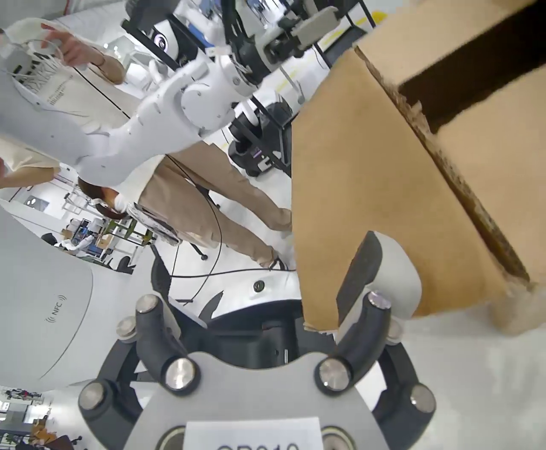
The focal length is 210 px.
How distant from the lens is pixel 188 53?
1.211m

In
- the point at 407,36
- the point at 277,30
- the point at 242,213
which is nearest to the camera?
the point at 407,36

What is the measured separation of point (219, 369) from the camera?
6.0cm

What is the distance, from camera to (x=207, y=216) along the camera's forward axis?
0.854 m

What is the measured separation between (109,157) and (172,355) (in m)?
0.523

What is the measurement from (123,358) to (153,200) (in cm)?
77.3

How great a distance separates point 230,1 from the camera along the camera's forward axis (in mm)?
242

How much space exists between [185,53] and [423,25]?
1.493 meters

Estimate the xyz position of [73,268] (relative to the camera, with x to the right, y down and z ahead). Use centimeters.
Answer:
(-30.6, 7.2, 31.4)

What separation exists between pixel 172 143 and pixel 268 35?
27.1cm

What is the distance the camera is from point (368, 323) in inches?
2.65

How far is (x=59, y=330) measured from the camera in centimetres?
26.9

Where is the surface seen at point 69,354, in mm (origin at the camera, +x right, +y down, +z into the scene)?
(-283, 188, 276)

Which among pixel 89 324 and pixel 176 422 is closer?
pixel 176 422

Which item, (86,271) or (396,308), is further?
(86,271)

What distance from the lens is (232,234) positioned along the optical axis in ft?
3.136

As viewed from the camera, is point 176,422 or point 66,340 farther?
point 66,340

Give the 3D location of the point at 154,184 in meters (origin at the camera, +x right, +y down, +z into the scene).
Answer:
(-0.398, -0.134, 0.721)

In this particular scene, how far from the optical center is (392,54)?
185mm

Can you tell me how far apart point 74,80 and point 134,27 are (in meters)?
0.234

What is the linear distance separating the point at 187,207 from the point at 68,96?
47.5 centimetres

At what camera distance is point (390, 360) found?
74 mm

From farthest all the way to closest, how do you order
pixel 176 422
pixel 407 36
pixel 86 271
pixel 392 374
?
pixel 86 271 → pixel 407 36 → pixel 392 374 → pixel 176 422
